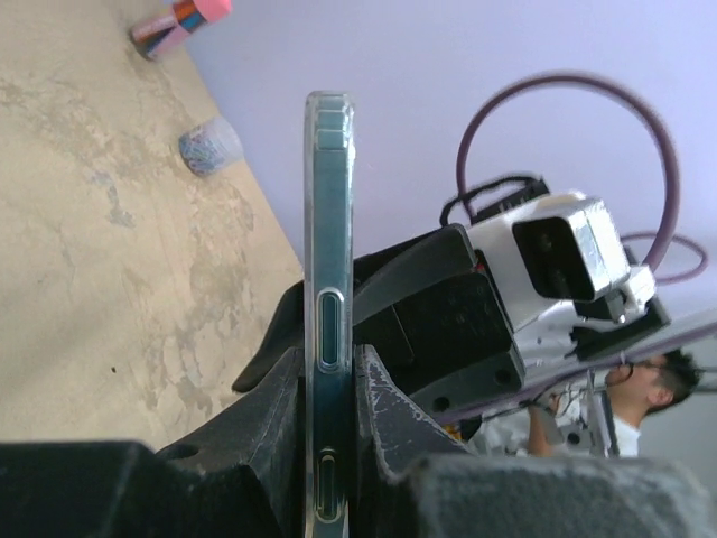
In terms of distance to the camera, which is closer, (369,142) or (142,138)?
(142,138)

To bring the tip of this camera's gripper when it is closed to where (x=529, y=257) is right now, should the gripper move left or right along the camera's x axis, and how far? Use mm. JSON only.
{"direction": "right", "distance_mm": 93}

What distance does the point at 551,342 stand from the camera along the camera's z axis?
538 millimetres

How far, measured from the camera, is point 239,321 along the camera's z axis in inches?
21.94

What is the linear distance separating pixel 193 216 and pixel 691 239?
2.413ft

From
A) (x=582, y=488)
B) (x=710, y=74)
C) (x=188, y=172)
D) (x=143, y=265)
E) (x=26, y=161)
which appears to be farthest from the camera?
(x=710, y=74)

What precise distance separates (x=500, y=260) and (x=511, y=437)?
55.13 inches

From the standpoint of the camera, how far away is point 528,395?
0.864 metres

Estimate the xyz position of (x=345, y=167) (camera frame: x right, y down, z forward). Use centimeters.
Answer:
(-0.3, -2.2, 10.3)

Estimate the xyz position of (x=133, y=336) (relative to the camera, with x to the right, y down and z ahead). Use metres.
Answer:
(-0.184, 0.056, 0.393)

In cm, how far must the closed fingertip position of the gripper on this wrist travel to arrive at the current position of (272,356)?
6.6

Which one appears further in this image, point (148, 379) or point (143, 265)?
point (143, 265)

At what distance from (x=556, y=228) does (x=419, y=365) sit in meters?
0.097

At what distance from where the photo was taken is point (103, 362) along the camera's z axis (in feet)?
1.160

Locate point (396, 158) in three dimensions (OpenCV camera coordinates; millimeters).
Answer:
(59, -174, 763)

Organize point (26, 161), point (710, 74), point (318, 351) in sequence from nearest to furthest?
point (318, 351), point (26, 161), point (710, 74)

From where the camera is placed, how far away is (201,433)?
0.258 feet

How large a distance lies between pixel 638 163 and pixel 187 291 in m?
0.660

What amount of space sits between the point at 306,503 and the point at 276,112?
0.730m

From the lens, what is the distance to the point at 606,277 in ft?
0.700

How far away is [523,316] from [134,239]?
1.160ft

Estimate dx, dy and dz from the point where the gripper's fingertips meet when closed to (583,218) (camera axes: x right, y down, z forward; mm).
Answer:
(106, -49, 63)

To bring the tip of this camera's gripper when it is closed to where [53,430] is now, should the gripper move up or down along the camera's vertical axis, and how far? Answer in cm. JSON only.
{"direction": "down", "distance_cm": 7.5}

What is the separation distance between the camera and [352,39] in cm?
71.2

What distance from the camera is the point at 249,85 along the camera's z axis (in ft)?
2.472

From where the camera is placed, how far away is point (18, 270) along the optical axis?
0.319 m

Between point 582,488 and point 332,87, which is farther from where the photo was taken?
point 332,87
